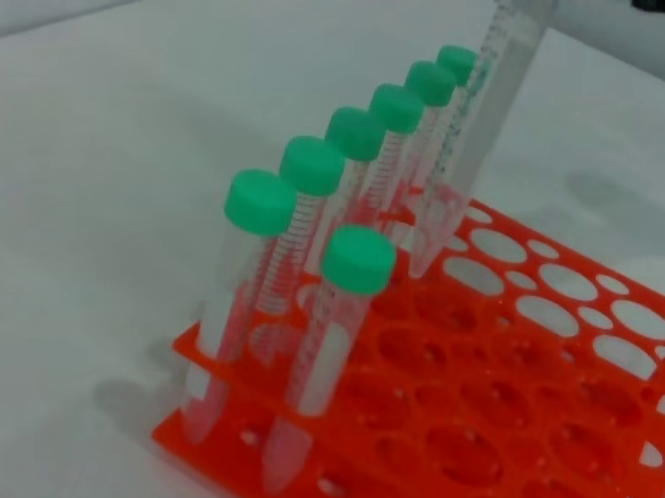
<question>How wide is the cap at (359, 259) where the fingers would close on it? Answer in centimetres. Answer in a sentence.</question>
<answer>For the cap at (359, 259), the width is 2.0 cm.</answer>
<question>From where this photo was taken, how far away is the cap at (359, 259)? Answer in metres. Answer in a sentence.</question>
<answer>The cap at (359, 259) lies at roughly 0.253 m from the camera.</answer>
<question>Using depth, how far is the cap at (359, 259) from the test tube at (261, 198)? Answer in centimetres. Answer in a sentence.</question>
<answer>The distance separating the cap at (359, 259) and the test tube at (261, 198) is roughly 3.5 cm.</answer>
